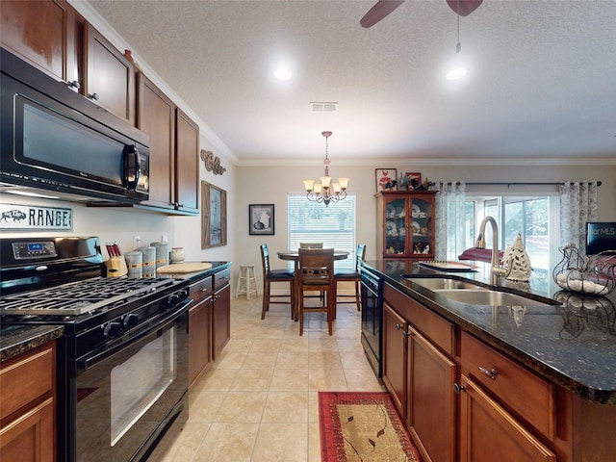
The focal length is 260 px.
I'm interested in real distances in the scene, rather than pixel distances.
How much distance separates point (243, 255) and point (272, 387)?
10.1 ft

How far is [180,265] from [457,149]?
14.2 ft

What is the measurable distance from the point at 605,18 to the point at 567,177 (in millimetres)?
4203

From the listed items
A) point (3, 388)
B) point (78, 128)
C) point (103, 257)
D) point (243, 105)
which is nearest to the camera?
point (3, 388)

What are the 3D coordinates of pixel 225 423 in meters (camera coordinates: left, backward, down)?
(0.52, -1.65, 1.21)

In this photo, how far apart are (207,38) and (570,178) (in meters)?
6.11

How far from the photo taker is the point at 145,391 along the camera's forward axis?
4.16ft

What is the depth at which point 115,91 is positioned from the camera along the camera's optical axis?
1488 mm

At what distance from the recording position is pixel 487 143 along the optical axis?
3.93 metres

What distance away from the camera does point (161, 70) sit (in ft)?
7.02

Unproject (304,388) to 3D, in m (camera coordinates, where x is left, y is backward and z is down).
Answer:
(0.03, -2.02, 1.21)

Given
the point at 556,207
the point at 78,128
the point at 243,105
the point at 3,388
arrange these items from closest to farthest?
the point at 3,388 → the point at 78,128 → the point at 243,105 → the point at 556,207

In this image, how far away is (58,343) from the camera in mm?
866

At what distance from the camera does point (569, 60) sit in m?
1.99

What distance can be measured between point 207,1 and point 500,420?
2270 mm

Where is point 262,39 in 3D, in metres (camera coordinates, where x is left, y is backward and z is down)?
(0.31, -1.77, -1.29)

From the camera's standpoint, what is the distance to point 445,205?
461 centimetres

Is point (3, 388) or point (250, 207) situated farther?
point (250, 207)

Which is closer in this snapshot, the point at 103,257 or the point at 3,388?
the point at 3,388

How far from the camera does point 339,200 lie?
4.80 meters

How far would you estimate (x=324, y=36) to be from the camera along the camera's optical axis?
1733 millimetres

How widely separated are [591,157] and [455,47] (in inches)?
187

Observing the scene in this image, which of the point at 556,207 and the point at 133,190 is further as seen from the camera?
the point at 556,207
